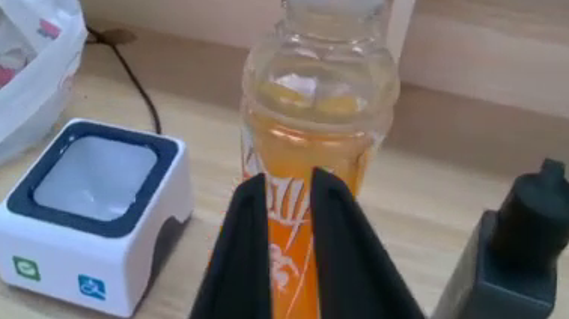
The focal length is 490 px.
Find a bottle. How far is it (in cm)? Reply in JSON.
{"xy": [321, 80], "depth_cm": 19.2}
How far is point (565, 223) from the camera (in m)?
0.191
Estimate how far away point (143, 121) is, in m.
0.485
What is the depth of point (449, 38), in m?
0.498
